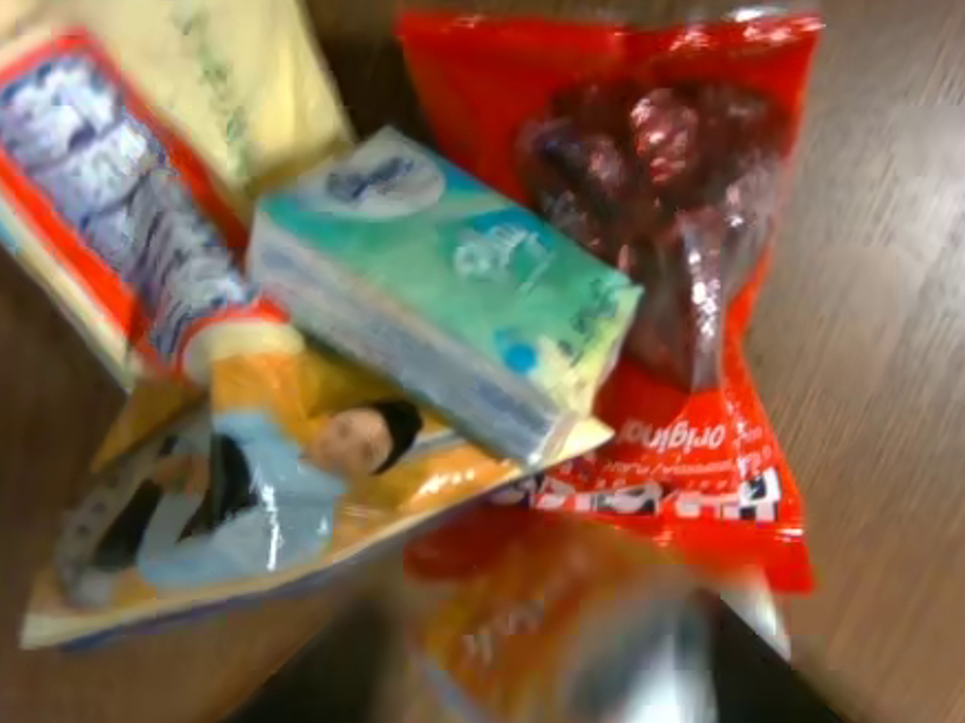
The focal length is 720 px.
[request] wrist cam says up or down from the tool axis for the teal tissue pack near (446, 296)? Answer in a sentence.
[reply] The answer is up.
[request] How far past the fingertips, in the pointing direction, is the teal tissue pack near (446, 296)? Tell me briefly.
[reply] About 4.9 centimetres, forward only.
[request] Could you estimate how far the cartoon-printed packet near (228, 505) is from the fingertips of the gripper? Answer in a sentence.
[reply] It's 6.0 centimetres.
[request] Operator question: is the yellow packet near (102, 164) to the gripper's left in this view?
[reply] yes
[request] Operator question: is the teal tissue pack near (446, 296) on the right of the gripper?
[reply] no
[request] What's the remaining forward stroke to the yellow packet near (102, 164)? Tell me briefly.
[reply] Roughly 6.6 centimetres ahead of the tips.
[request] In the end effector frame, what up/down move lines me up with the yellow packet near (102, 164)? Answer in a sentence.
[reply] Go 4.9 centimetres up.
